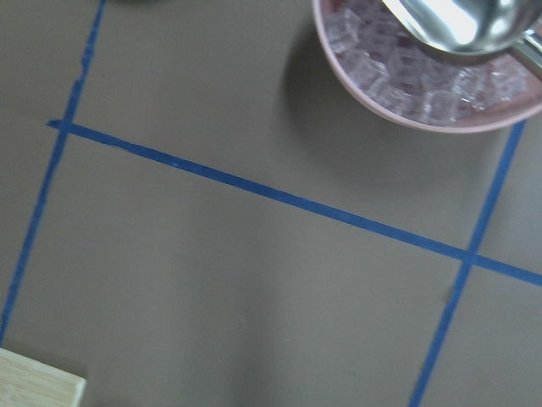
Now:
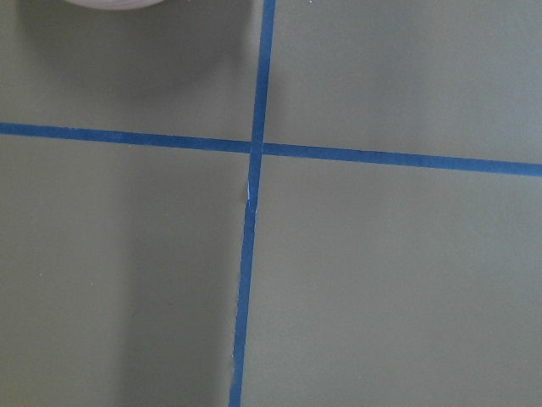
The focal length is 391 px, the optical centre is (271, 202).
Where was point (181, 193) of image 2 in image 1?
[390, 281]
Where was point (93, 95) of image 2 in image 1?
[333, 174]
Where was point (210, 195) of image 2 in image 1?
[416, 288]
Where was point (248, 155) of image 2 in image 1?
[459, 262]
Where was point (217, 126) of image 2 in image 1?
[438, 230]
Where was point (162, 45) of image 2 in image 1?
[408, 145]
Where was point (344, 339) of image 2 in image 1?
out of view
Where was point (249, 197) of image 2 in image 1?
[450, 299]
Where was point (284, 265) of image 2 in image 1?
[465, 365]
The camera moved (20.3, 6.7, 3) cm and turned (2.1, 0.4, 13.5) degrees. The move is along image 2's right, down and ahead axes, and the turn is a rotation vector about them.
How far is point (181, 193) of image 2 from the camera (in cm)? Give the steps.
Match in image 1: (390, 281)
Lens distortion: small
With the camera's turn undone = (390, 281) rotated by (-2.1, -0.4, -13.5) degrees = (405, 266)
Parallax in x = 405 − 181 = 224 px
Pixels from centre = 405 − 271 = 134 px
Depth = (focal length × move right − pixels from centre × move ahead) / parallax = (391 × 20.3 − 134 × 3) / 224 = (7937.3 − 402) / 224 = 7535.3 / 224 = 33.6 cm
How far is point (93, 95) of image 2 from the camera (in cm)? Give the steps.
Match in image 1: (333, 174)
Lens distortion: small
With the camera's turn undone = (333, 174) rotated by (-2.1, -0.4, -13.5) degrees = (324, 175)
Parallax in x = 324 − 93 = 231 px
Pixels from centre = 324 − 271 = 53 px
Depth = (focal length × move right − pixels from centre × move ahead) / parallax = (391 × 20.3 − 53 × 3) / 231 = (7937.3 − 159) / 231 = 7778.3 / 231 = 33.7 cm
